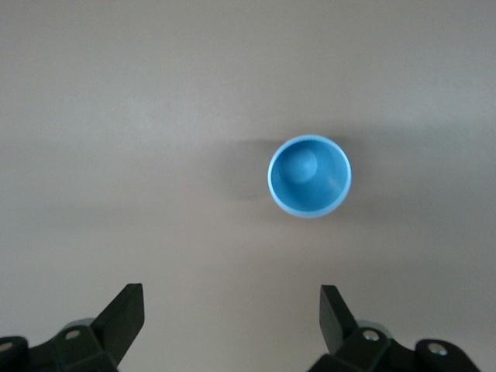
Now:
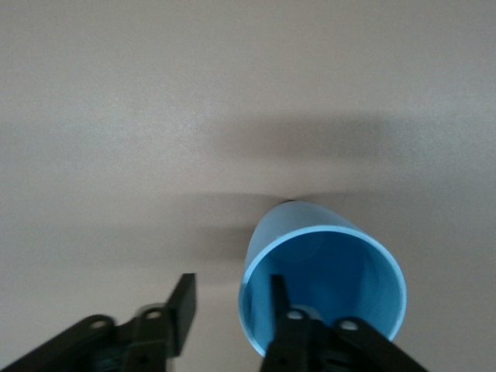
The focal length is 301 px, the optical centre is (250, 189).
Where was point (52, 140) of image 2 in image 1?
[152, 112]
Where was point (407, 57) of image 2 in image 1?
[364, 55]
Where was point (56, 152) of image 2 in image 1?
[154, 119]
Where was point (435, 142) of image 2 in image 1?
[385, 106]
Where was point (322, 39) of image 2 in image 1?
[313, 46]
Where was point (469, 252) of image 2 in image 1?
[410, 177]
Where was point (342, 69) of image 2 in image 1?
[325, 64]
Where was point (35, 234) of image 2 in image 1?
[140, 170]
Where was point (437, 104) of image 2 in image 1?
[384, 83]
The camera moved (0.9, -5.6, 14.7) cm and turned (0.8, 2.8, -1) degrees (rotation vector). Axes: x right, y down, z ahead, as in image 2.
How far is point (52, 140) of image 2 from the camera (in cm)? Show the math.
In image 1: (152, 112)
Lens distortion: small
With the camera's turn undone = (152, 112) rotated by (-0.8, -2.8, 1) degrees = (137, 113)
Disparity in x = 137 - 52 = 85 px
Pixels from centre = 137 - 250 = -113 px
Depth = (focal length * move right - pixels from centre * move ahead) / disparity = (301 * 0.9 - (-113) * 14.7) / 85 = (270.9 - (-1661.1)) / 85 = 1932 / 85 = 22.7 cm
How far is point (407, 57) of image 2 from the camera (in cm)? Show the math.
In image 1: (364, 55)
Lens distortion: small
With the camera's turn undone = (364, 55) rotated by (-0.8, -2.8, 1) degrees = (349, 64)
Disparity in x = 349 - 407 = -58 px
Pixels from centre = 349 - 250 = 99 px
Depth = (focal length * move right - pixels from centre * move ahead) / disparity = (301 * 0.9 - 99 * 14.7) / (-58) = (270.9 - 1455.3) / (-58) = -1184.4 / (-58) = 20.4 cm
